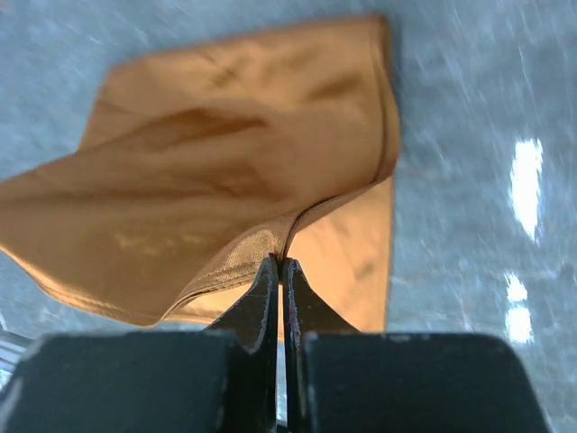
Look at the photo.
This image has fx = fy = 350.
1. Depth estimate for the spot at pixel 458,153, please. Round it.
approx. 8 inches
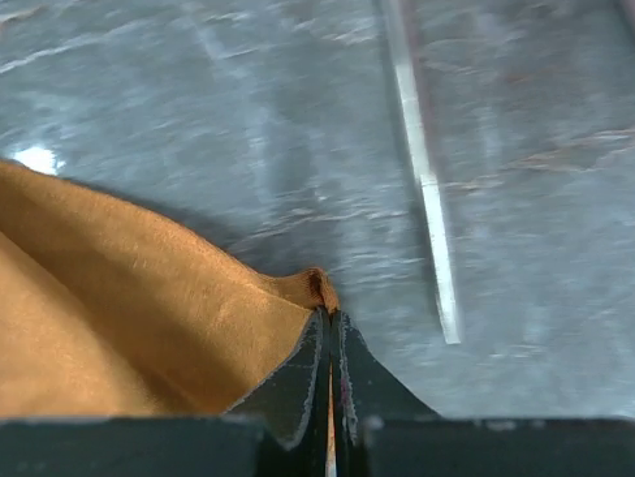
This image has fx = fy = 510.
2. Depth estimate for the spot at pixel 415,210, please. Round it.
approx. 6 inches
